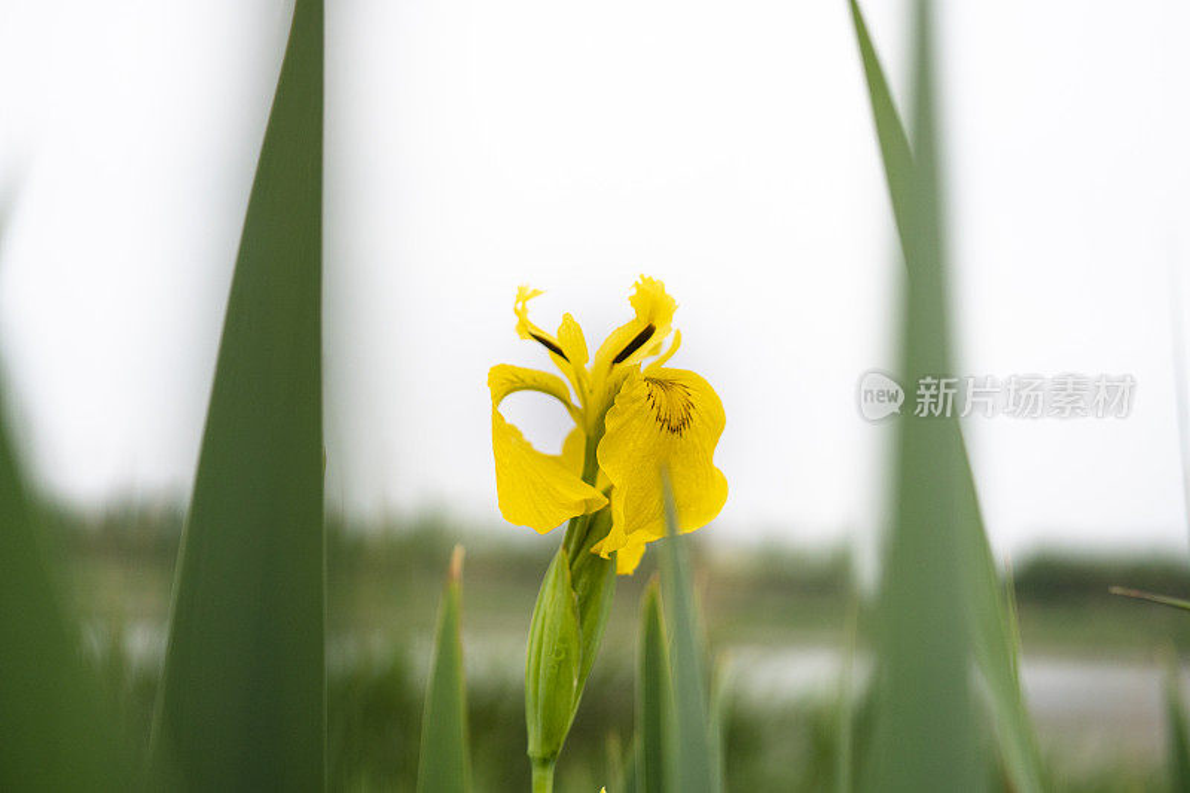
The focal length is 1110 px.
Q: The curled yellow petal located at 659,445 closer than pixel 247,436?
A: no
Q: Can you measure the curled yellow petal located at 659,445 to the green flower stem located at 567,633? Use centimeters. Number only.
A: 6.1
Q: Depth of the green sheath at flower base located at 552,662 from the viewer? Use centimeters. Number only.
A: 30.9
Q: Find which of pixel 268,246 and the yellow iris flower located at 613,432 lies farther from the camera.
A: yellow iris flower located at 613,432
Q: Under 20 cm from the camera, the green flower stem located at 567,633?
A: no
